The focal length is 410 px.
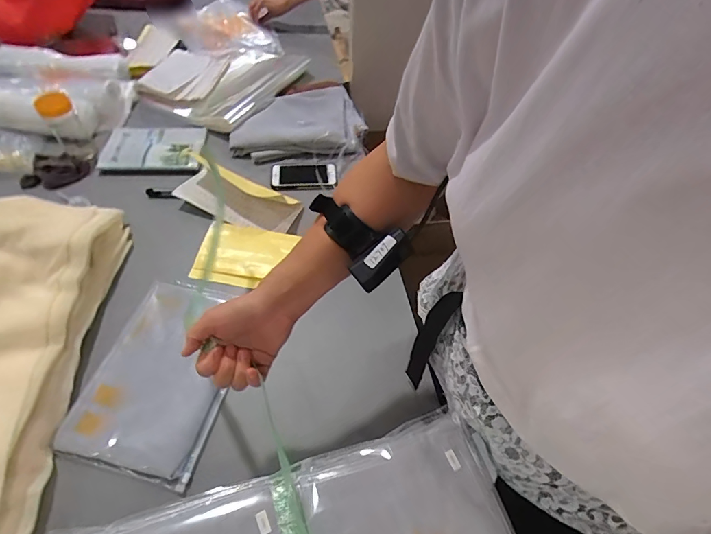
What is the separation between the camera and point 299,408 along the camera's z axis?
0.614 m

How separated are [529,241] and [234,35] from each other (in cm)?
125.2

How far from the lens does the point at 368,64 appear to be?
1006 millimetres

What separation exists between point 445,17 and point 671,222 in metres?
0.201

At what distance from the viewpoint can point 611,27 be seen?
161mm

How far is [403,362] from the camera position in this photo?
657 mm

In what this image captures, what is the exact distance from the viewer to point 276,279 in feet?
1.467

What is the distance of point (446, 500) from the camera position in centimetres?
42.2

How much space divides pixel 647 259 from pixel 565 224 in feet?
0.129

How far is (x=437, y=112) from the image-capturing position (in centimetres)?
34.2

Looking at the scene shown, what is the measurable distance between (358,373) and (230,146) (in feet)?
1.869

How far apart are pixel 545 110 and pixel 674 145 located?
0.061 metres

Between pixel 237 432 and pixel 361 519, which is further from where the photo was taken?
pixel 237 432

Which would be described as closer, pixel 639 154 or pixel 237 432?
pixel 639 154

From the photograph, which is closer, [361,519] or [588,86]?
[588,86]

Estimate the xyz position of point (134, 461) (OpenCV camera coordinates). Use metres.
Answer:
(-0.294, 0.259, 0.544)

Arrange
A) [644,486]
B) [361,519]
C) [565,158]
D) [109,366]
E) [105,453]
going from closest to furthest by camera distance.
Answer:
[565,158] < [644,486] < [361,519] < [105,453] < [109,366]

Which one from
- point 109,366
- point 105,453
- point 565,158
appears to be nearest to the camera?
point 565,158

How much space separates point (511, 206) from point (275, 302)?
28.3 centimetres

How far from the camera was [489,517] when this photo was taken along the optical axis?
42.2cm

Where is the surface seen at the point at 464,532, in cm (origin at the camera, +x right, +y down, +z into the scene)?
(10.9, 26.5, 40.9)

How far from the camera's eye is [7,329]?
0.578 m

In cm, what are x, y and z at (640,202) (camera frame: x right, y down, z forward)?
(11.7, -2.6, 16.8)
